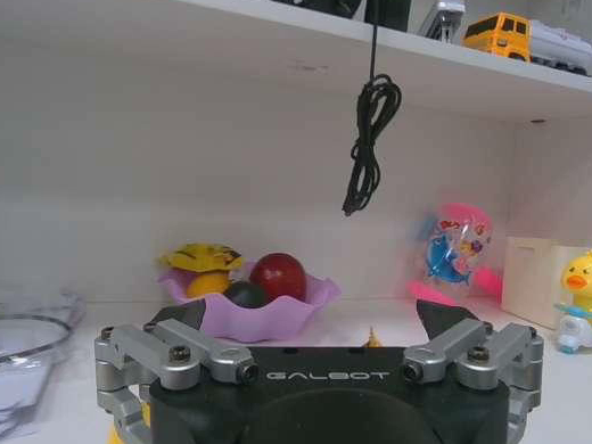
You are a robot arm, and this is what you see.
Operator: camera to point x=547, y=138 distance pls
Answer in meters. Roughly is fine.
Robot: 0.78 m
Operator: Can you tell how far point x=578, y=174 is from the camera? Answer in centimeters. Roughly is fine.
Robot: 72 cm
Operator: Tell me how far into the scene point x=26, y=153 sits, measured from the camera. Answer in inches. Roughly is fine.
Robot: 21 in
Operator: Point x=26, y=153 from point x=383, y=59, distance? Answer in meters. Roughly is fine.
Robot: 0.45 m
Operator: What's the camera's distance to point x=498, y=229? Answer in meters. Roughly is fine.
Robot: 0.85 m
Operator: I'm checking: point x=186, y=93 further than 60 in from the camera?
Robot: no
